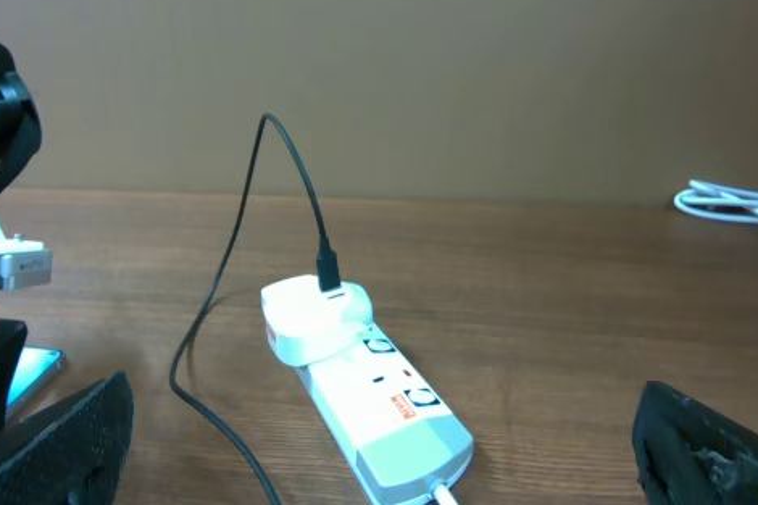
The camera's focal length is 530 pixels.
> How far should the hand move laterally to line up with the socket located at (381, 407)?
Left 0.2 centimeters
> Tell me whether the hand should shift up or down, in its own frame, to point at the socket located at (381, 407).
Down
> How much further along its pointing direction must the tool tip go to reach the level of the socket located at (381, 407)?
Around 16.0 centimeters
